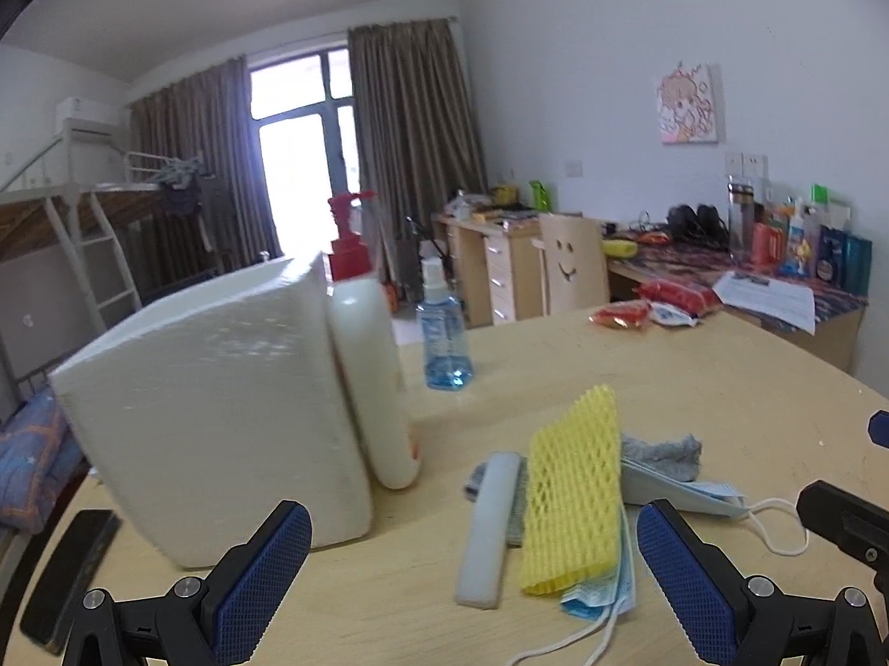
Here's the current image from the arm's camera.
Edge to edge, the blue spray bottle located at (446, 360) spans 41 mm.
Out of the blue spray bottle located at (446, 360) and the white foam box located at (205, 408), the one further from the camera is the blue spray bottle.
The length of the blue spray bottle located at (446, 360) is about 129 mm.
The camera depth at the white foam tube located at (478, 581) is 188 mm.
The white foam tube located at (478, 581) and the blue spray bottle located at (446, 360) are 234 mm apart.
